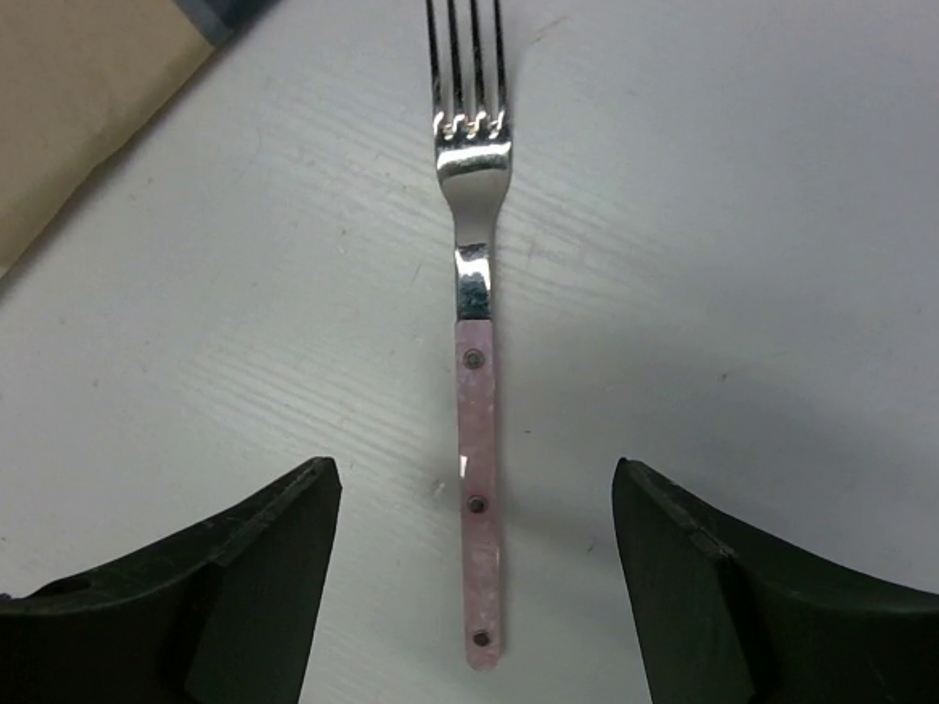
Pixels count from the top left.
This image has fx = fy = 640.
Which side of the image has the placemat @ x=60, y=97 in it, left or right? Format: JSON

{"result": "left"}

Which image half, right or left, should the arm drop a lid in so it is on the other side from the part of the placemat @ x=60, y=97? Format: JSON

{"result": "right"}

